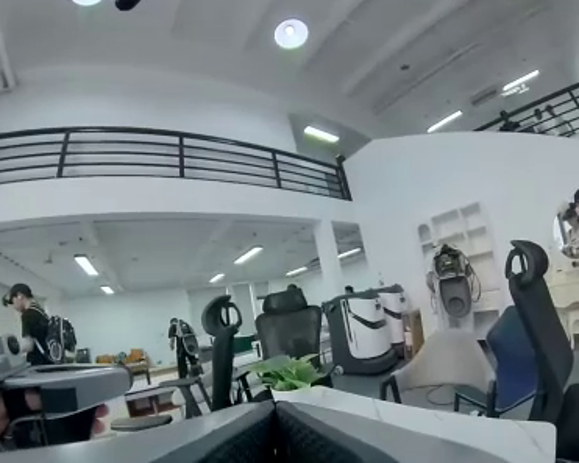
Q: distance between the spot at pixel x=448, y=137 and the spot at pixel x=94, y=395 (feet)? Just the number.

13.2

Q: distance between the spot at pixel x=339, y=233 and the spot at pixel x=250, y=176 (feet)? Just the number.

7.0

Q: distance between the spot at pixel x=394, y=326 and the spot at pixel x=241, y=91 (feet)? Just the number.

15.3

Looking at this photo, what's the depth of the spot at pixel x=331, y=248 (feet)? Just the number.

12.4

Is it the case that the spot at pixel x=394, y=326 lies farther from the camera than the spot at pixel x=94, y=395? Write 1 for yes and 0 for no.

1

